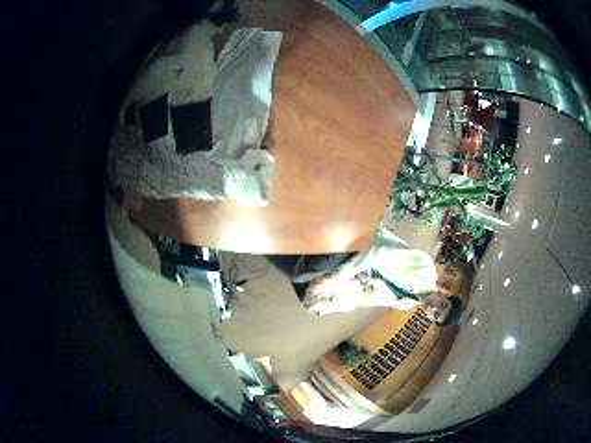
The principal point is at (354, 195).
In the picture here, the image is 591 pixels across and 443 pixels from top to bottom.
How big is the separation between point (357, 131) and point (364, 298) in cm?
95.3

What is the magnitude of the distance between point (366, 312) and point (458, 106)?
239.01 inches

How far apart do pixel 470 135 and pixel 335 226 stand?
5150 millimetres

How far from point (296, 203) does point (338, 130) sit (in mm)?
192

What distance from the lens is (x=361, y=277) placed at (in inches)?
30.12

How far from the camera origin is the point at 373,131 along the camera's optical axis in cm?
37.2

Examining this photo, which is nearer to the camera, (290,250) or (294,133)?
(294,133)

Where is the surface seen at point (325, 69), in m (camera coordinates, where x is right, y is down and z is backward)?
(-0.062, -0.274, -0.232)

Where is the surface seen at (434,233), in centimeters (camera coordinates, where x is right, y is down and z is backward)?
(277.0, 133.1, -427.7)

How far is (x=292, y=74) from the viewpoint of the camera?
198 mm

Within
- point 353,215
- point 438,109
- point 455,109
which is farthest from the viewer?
point 455,109

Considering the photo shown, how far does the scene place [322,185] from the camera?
0.32m

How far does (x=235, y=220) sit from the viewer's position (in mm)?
209

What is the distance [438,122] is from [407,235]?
2573 mm

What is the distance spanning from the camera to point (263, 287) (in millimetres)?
1023

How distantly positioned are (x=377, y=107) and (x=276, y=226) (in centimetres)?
40.2

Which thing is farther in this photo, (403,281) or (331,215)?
(403,281)

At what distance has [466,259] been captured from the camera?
16.231 feet

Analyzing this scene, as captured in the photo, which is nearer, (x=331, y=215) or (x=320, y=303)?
(x=331, y=215)

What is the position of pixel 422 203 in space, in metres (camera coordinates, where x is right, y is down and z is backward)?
(0.508, 0.068, -0.981)

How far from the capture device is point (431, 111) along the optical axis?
106.7 cm

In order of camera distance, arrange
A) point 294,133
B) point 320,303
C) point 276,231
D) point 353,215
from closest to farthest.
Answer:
point 294,133 → point 276,231 → point 353,215 → point 320,303

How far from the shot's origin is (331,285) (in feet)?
2.10
